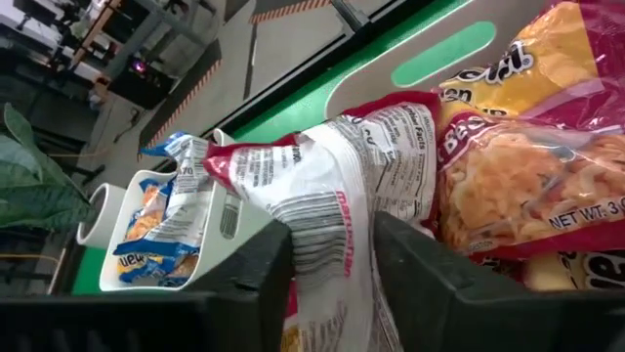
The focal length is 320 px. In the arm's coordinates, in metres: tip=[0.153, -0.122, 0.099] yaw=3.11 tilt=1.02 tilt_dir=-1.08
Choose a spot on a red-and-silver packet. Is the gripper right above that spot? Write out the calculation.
Red-and-silver packet: at (327, 196)
Where the gripper would land: (340, 227)
Error right in the picture ~ 0.006 m, after correcting for the viewing angle (in raw pixels, the point is left of the landing spot)
Error up in the picture ~ 0.005 m
Picture right, in the arm's axes = (cos(yaw), sin(yaw)) = (cos(3.11), sin(3.11)) = (-1.000, 0.032)
Picture up, in the arm's axes = (-sin(yaw), cos(yaw)) = (-0.032, -1.000)
Move = error right * picture right + error up * picture up = 0.006 * (-1.000, 0.032) + 0.005 * (-0.032, -1.000) = (-0.006, -0.005) m
Target = tip + move = (0.153, -0.122) + (-0.006, -0.005) = (0.147, -0.127) m
Length of the move = sqrt((-0.006)**2 + (-0.005)**2) = 0.008 m
Lined up (within 0.02 m)? 0.008 < 0.02, so yes
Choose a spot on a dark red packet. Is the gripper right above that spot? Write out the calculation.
Dark red packet: at (547, 186)
Where the gripper would land: (340, 227)
Error right in the picture ~ 0.061 m
Error up in the picture ~ 0.008 m
Picture right, in the arm's axes = (cos(yaw), sin(yaw)) = (cos(3.11), sin(3.11)) = (-1.000, 0.032)
Picture up, in the arm's axes = (-sin(yaw), cos(yaw)) = (-0.032, -1.000)
Move = error right * picture right + error up * picture up = 0.061 * (-1.000, 0.032) + 0.008 * (-0.032, -1.000) = (-0.061, -0.006) m
Target = tip + move = (0.153, -0.122) + (-0.061, -0.006) = (0.092, -0.128) m
Length of the move = sqrt((-0.061)**2 + (-0.006)**2) = 0.061 m
Lined up (within 0.02 m)? 0.061 >= 0.02, so no
